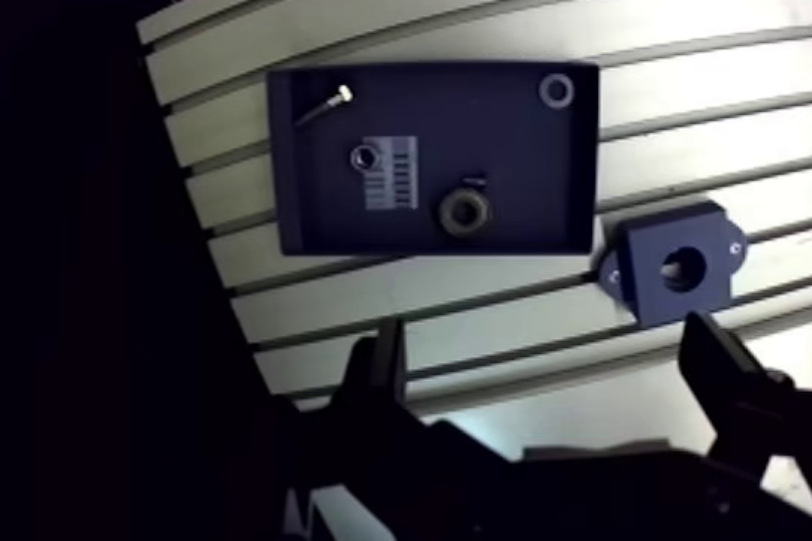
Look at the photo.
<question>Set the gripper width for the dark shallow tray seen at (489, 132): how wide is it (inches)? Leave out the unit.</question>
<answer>5.0</answer>
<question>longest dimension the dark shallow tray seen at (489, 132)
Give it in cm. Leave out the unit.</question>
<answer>20.8</answer>
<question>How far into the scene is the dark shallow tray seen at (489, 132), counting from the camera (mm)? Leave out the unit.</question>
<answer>371</answer>
